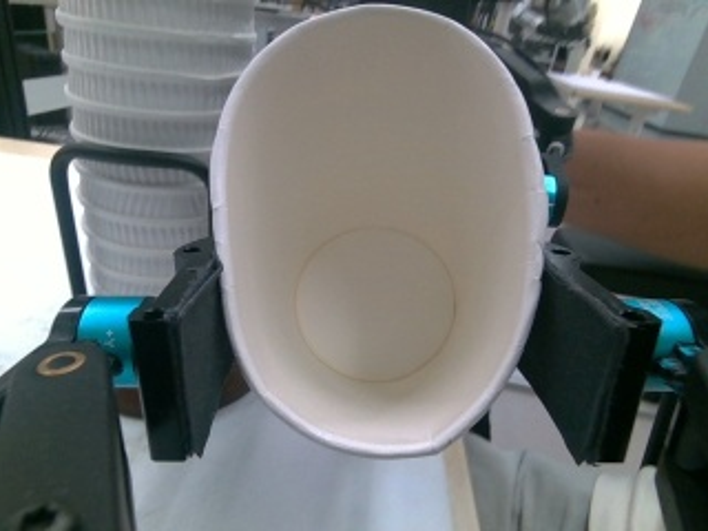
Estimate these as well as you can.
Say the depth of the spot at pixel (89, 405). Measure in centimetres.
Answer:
5.9 centimetres.
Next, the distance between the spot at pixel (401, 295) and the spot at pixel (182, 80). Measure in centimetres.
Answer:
11.5 centimetres.
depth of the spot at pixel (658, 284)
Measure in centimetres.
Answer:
35.3 centimetres.
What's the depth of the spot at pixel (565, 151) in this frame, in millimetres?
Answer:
168 millimetres.
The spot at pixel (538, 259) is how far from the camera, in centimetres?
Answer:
9.3 centimetres.
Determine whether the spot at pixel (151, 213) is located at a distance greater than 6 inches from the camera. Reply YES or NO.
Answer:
YES.
